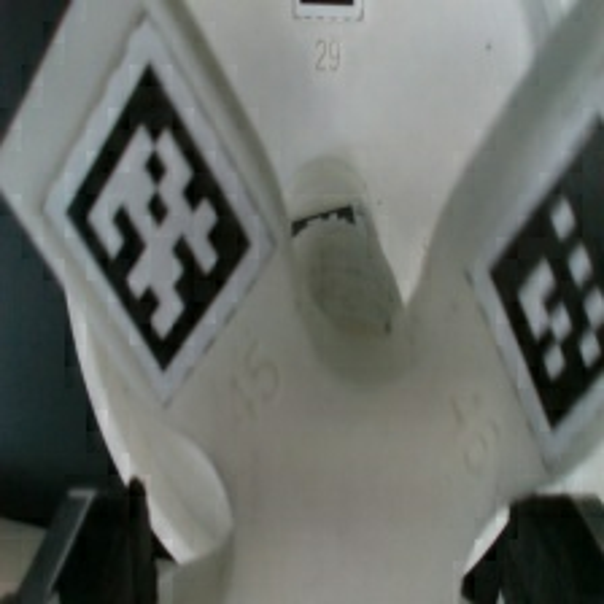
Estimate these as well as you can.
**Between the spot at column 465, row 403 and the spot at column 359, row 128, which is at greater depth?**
The spot at column 359, row 128

